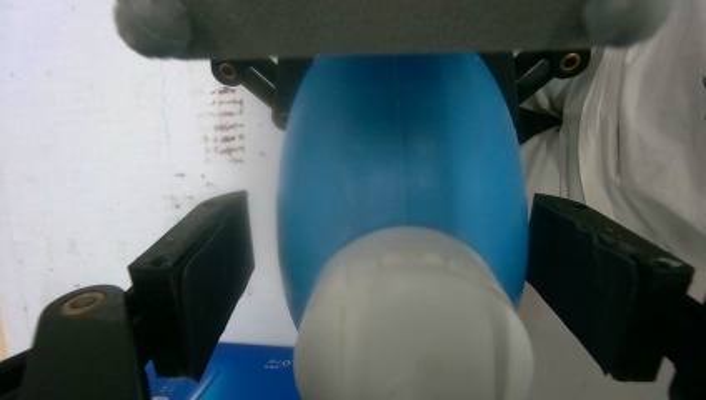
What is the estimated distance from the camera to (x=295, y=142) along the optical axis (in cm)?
8.8

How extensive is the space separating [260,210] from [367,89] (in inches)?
11.64

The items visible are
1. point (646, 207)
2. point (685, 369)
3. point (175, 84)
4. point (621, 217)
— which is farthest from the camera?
point (621, 217)

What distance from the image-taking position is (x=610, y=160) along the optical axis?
40.9 cm

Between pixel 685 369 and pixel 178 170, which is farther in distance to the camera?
pixel 178 170

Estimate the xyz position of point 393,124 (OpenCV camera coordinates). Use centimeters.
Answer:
(0.9, -1.7, 8.0)

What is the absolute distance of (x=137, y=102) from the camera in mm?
346

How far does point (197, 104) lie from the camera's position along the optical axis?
0.342 metres

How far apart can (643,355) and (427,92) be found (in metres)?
0.066

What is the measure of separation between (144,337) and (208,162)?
1.009 ft

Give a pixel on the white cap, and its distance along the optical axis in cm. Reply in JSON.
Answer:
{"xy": [412, 329], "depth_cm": 6.9}

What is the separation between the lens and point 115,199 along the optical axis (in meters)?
0.364

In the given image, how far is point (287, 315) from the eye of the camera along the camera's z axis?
0.376 m

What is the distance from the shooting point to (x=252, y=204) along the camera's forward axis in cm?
35.7

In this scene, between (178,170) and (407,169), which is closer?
(407,169)

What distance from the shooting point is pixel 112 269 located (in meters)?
0.378

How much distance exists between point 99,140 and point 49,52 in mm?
91

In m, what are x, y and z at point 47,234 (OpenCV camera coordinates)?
(-0.321, 0.035, 0.376)
